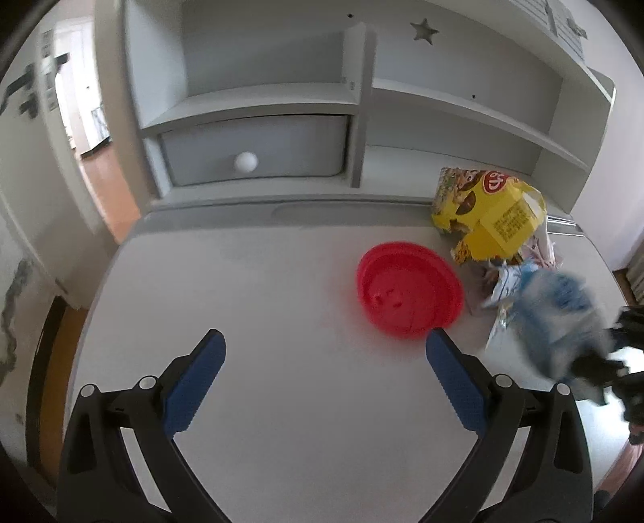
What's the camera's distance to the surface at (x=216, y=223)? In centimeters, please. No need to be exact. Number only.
33
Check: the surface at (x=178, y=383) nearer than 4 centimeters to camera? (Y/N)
N
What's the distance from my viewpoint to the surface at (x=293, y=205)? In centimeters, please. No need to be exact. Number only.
35
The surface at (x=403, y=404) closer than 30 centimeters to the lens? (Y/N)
Y
